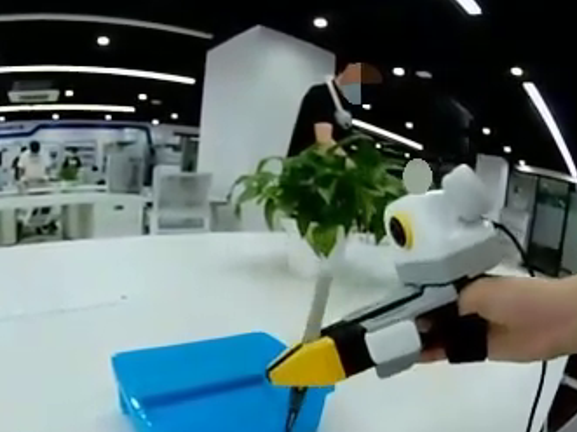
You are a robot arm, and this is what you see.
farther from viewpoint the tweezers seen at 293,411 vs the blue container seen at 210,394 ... The blue container
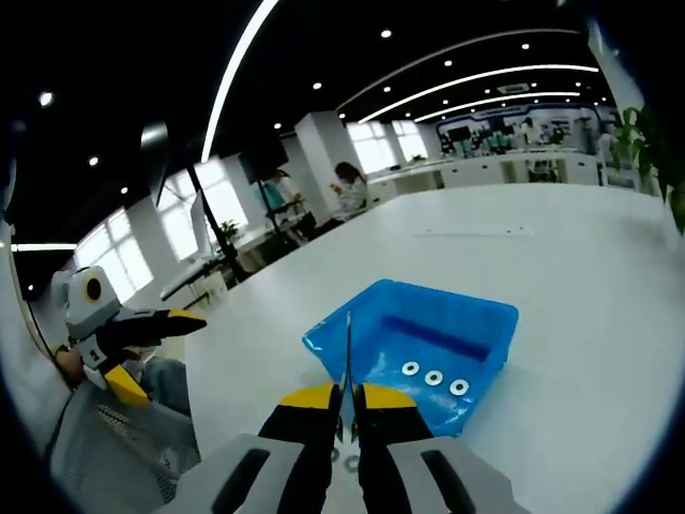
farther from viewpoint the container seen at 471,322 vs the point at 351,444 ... The container seen at 471,322
